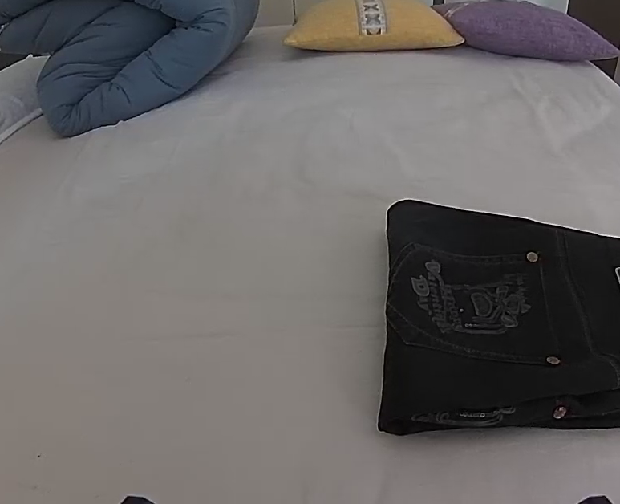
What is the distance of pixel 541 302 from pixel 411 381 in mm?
140

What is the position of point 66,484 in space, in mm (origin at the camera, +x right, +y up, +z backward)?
(-196, -169, -325)

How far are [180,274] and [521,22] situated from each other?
3.595 ft

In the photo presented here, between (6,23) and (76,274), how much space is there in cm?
84.6

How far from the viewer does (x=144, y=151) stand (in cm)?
82.0

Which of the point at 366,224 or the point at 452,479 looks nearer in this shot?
the point at 452,479

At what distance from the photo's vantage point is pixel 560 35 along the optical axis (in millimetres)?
1104

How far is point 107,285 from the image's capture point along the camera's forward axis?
1.712 ft

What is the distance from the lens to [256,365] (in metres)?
0.41

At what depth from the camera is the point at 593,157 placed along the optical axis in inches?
26.83

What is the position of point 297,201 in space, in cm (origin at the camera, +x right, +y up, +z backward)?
(-1.5, 6.3, -61.7)

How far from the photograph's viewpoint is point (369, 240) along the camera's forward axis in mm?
537

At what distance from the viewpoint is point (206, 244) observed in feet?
1.84

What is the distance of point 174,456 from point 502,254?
326 mm

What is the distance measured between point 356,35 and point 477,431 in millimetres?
1081

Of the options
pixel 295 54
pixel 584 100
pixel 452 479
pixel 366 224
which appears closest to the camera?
pixel 452 479

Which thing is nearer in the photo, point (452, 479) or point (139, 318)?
point (452, 479)

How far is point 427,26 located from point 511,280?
990 millimetres

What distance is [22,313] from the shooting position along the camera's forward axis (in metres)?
0.50

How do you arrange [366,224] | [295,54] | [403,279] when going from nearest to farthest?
[403,279]
[366,224]
[295,54]

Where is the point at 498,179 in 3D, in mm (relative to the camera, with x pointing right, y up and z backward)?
(245, 103, -624)

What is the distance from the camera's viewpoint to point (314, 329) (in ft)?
1.44
